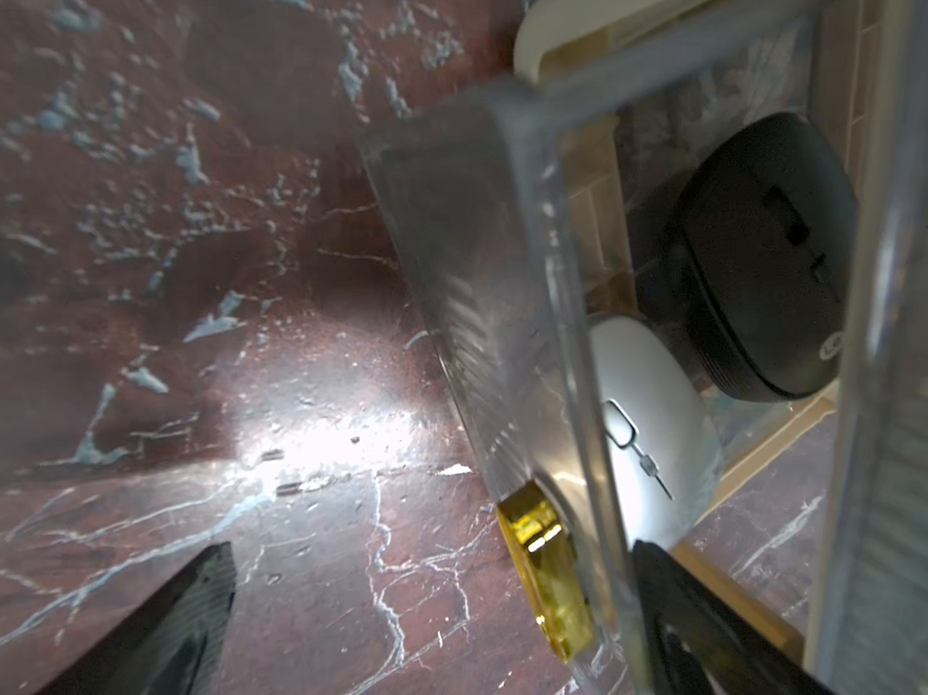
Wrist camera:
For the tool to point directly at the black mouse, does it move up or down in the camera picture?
up

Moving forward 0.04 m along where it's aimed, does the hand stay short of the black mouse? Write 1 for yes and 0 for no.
1

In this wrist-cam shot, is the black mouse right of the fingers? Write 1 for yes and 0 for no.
1

